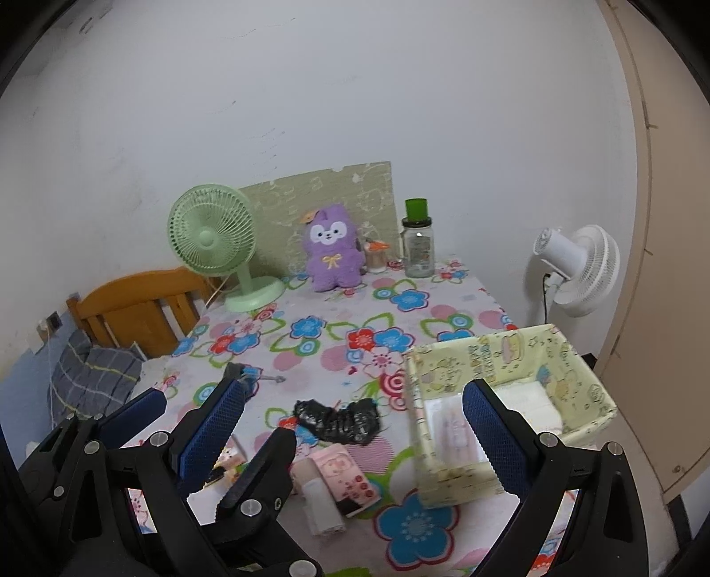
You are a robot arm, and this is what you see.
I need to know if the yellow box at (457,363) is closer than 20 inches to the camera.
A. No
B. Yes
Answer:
B
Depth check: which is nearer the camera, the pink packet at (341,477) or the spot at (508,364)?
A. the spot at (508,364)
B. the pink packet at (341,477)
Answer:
B
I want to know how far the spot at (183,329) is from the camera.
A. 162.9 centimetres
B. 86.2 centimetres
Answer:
B
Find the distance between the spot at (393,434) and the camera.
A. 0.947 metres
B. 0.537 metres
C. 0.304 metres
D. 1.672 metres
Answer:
C
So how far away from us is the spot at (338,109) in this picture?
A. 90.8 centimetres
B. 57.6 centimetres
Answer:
B
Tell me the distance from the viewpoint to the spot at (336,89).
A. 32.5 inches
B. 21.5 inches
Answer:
B
